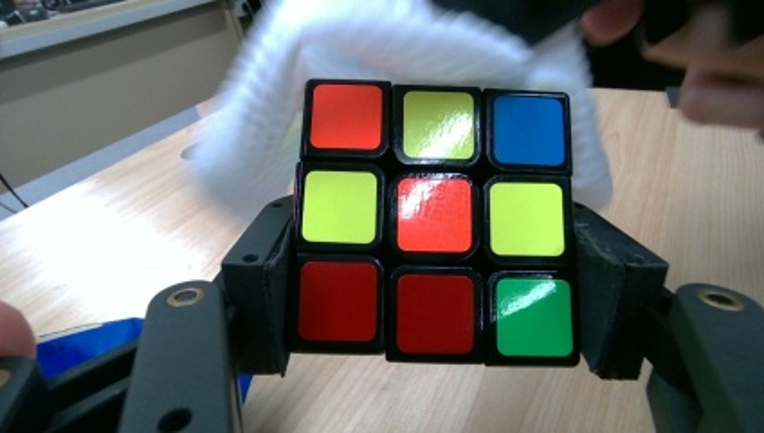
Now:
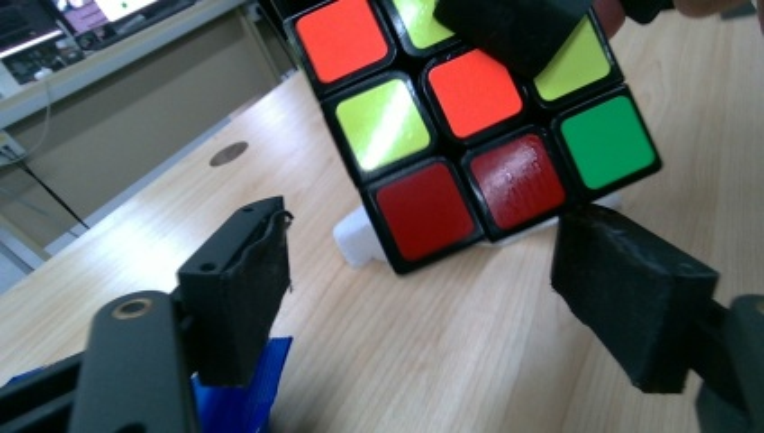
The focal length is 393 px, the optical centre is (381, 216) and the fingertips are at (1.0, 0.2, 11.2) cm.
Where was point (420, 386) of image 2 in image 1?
[381, 406]
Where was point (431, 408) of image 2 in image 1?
[391, 427]
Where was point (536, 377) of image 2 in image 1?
[488, 412]
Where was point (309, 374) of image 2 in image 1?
[270, 384]
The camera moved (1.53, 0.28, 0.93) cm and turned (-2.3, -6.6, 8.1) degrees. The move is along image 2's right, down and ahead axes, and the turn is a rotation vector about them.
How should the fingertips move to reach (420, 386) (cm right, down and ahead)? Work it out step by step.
Same point in image 1: (381, 406)
Lens distortion: small
Without the rotation = (381, 406) rotated by (2.3, 6.6, -8.1) degrees = (451, 384)
Shift in x = 451 - 420 = 31 px
Pixels from centre = 451 - 381 = 70 px
Depth = (focal length × move right - pixels from centre × move ahead) / shift = (393 × 1.53 - 70 × 0.93) / 31 = (601.29 - 65.1) / 31 = 536.19 / 31 = 17.3 cm
Right of the camera = (x - centre x) × depth / focal length = (420 - 381) × 17.3 / 393 = 1.7 cm
Down from the camera = (y - centre y) × depth / focal length = (386 - 216) × 17.3 / 393 = 7.5 cm
Offset = (right, down, depth) - fingertips = (1.7, 7.5, 17.3) - (1.0, 0.2, 11.2) = (0.7, 7.3, 6.1) cm
Would closing now pinch that exact spot? no
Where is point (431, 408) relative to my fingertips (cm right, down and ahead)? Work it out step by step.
Same point in image 1: (391, 427)
Lens distortion: small
Without the rotation = (391, 427) rotated by (2.3, 6.6, -8.1) degrees = (464, 403)
Shift in x = 464 - 431 = 33 px
Pixels from centre = 464 - 381 = 83 px
Depth = (focal length × move right - pixels from centre × move ahead) / shift = (393 × 1.53 - 83 × 0.93) / 33 = (601.29 - 77.19) / 33 = 524.1 / 33 = 15.9 cm
Right of the camera = (x - centre x) × depth / focal length = (431 - 381) × 15.9 / 393 = 2.0 cm
Down from the camera = (y - centre y) × depth / focal length = (408 - 216) × 15.9 / 393 = 7.8 cm
Offset = (right, down, depth) - fingertips = (2.0, 7.8, 15.9) - (1.0, 0.2, 11.2) = (1.0, 7.6, 4.7) cm
Would closing now pinch that exact spot? no
